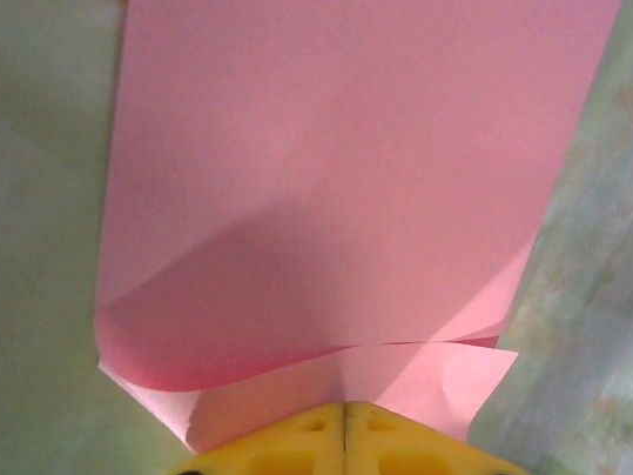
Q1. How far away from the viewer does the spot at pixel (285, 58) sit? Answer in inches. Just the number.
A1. 2.6

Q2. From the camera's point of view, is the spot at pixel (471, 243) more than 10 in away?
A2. No.

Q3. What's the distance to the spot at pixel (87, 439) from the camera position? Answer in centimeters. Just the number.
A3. 6.2

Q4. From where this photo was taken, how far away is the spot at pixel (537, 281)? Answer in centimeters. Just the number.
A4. 13.6

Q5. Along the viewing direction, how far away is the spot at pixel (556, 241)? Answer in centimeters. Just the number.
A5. 13.7

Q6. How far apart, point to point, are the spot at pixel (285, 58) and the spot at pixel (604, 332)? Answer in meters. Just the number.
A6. 0.194

